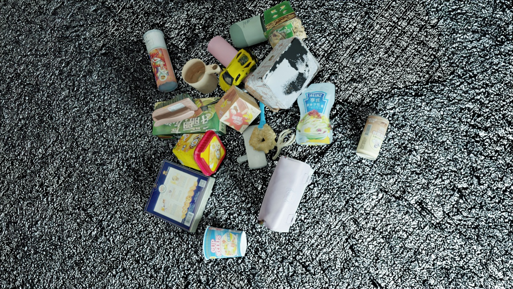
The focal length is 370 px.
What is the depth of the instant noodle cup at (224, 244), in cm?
106.9
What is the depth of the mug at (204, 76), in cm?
118.9
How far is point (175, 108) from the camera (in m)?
1.12
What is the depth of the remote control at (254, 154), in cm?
112.9
